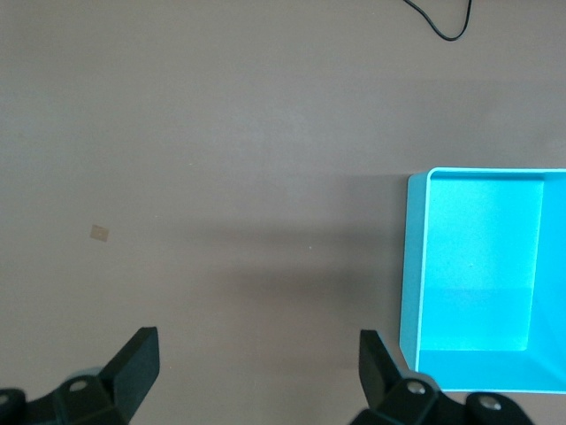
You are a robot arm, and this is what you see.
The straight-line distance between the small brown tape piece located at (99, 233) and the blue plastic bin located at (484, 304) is 662 millimeters.
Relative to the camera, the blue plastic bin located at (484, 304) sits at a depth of 578 millimeters.
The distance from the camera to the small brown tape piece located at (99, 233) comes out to 572 millimeters.
